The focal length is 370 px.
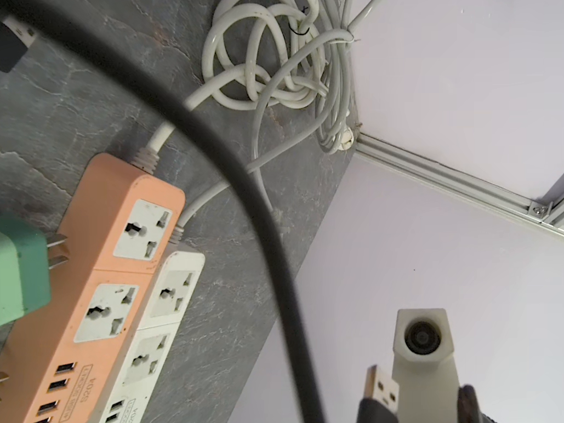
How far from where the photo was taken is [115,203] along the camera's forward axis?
0.743 ft

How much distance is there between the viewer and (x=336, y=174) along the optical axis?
2.164 feet

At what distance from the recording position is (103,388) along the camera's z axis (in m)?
0.28

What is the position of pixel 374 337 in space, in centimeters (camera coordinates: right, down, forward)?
(17.1, 21.7, 64.7)

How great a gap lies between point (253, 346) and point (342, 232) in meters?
0.26

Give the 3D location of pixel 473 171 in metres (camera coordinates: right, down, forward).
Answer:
(0.366, -0.072, 0.654)

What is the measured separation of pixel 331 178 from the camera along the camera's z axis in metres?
0.65

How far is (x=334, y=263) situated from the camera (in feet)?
2.30

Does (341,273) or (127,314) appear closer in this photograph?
(127,314)

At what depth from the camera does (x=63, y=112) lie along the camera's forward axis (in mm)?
217

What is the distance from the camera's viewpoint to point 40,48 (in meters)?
0.20

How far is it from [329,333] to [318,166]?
29.4 cm

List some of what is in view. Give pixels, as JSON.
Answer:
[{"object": "black cable", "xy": [270, 236]}]

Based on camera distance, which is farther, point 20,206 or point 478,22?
point 478,22

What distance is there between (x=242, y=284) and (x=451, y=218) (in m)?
0.43

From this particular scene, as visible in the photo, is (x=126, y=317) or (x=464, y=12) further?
(x=464, y=12)

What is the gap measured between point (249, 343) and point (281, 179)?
0.25 metres

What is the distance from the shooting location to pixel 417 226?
68.6 centimetres
